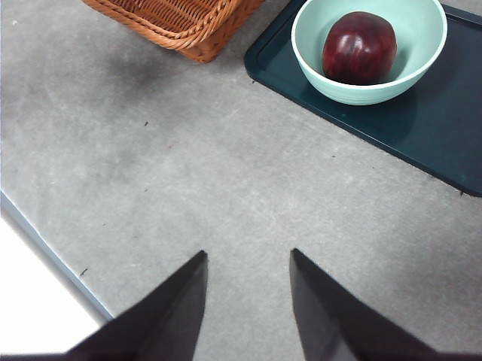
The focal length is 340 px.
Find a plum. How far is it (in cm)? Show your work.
Pixel: (359, 47)
Edges: (325, 40), (395, 57)
Size in the image = sqrt((395 - 325)^2 + (57 - 40)^2) = 72 px
True size: about 5.9 cm
Distance from the camera = focal length * true size / size in the image = 340 * 5.9 / 72 = 27.9 cm
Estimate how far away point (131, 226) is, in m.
0.319
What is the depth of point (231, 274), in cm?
28.2
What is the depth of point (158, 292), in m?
0.091
